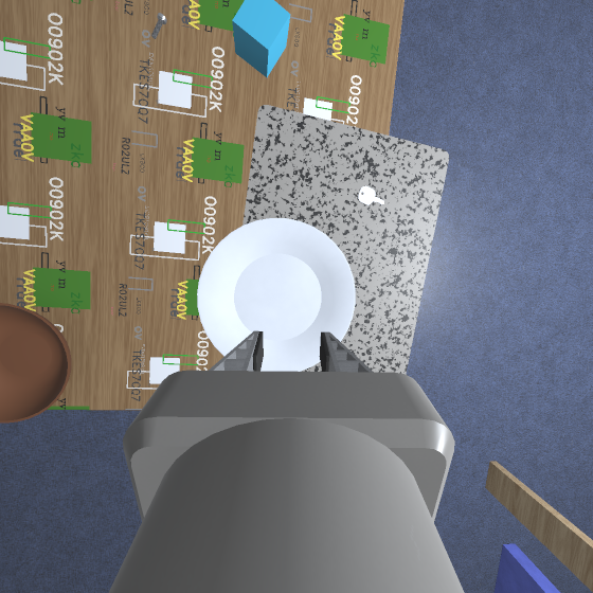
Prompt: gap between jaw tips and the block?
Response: About 0.400 meters.

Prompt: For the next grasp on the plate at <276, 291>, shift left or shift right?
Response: Left.

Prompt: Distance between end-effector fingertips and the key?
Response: About 0.347 meters.

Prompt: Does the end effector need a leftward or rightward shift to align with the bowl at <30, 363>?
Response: Left.

